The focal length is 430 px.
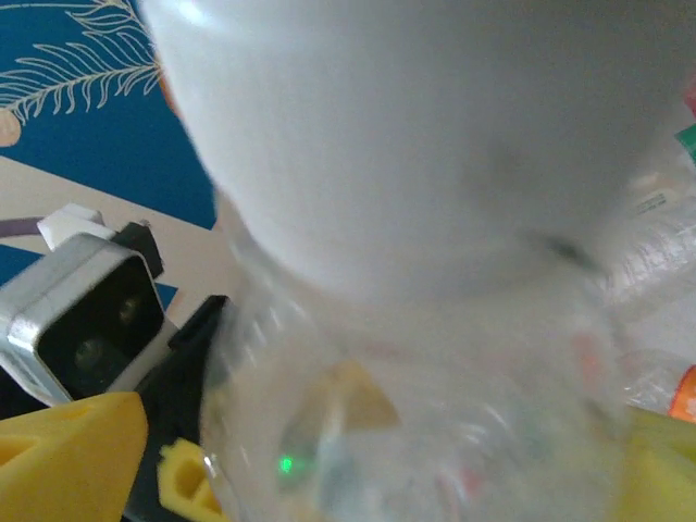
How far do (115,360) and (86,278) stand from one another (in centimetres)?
3.7

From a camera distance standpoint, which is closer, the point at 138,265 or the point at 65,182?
the point at 138,265

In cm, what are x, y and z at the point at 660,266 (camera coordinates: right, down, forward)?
(26.8, 0.5, 36.0)

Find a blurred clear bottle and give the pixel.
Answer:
(435,359)

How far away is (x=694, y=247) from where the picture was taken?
34.8 centimetres

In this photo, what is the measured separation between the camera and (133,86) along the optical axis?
55.5 cm

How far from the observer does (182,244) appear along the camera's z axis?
704 mm

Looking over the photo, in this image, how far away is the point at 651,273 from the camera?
14.30 inches

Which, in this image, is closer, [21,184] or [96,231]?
[96,231]

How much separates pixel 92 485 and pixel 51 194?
0.629m

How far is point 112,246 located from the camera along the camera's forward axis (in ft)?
0.442

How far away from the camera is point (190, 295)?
76.5cm

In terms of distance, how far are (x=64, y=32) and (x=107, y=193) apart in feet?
0.675

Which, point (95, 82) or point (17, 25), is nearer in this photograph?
point (17, 25)

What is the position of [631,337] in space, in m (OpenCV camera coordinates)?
(0.243, 0.065, 0.361)

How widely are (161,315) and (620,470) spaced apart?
0.150 metres

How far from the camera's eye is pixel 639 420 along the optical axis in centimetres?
7.9

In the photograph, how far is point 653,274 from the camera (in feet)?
1.192
